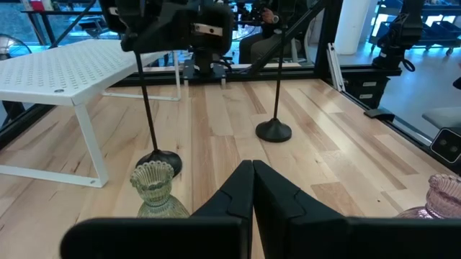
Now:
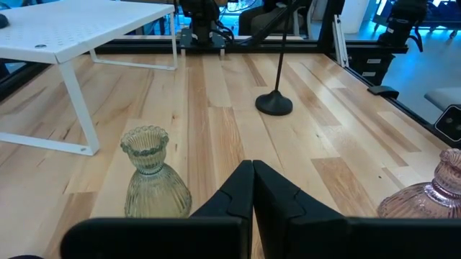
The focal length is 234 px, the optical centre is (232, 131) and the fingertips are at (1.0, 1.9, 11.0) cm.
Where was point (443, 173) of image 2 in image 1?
[433, 197]
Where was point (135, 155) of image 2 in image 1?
[143, 189]
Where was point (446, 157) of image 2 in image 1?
[435, 183]
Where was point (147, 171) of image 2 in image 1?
[154, 204]
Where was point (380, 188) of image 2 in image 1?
[379, 212]
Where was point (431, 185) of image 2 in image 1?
[424, 209]
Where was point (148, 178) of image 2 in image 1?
[154, 210]
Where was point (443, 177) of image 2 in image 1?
[434, 202]
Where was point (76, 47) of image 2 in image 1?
[90, 89]
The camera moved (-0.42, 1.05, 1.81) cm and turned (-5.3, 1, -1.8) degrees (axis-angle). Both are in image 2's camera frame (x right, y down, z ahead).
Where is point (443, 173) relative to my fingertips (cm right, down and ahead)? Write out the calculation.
Match in image 1: (433, 197)
Lens distortion: small
With the camera's turn undone = (433, 197) rotated by (5.3, -1, 1.8) degrees = (420, 179)
Parallax in x = 420 - 443 = -23 px
Pixels from centre = 420 - 232 = 188 px
Depth = (focal length * move right - pixels from centre * move ahead) / parallax = (234 * (-0.42) - 188 * 1.81) / (-23) = (-98.28 - 340.28) / (-23) = -438.56 / (-23) = 19.1 cm
Right of the camera: about 17.5 cm
Down from the camera: about 3.4 cm
From the fingertips = (right, down, depth) - fingertips = (17.5, 3.4, 19.1) - (1.0, 1.9, 11.0) = (16.5, 1.5, 8.1) cm
Between the fingers? no
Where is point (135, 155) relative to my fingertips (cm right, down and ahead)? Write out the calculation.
Match in image 1: (143, 189)
Lens distortion: small
With the camera's turn undone = (143, 189) rotated by (5.3, -1, 1.8) degrees = (139, 164)
Parallax in y = 164 - 155 = 9 px, too small to triangulate
Depth: about 18.9 cm
Right of the camera = (x - centre x) * depth / focal length = (135 - 232) * 18.9 / 234 = -7.8 cm
Down from the camera = (y - centre y) * depth / focal length = (155 - 131) * 18.9 / 234 = 1.9 cm
From the fingertips = (right, down, depth) - fingertips = (-7.8, 1.9, 18.9) - (1.0, 1.9, 11.0) = (-8.8, 0.0, 7.9) cm
Between the fingers? no
